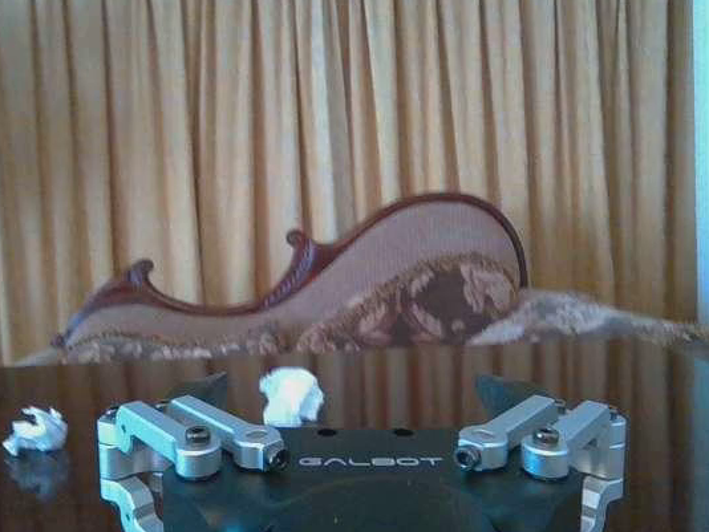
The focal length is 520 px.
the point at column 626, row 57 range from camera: 2.42 m
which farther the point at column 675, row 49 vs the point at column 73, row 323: the point at column 675, row 49
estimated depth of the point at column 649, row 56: 2.40 m
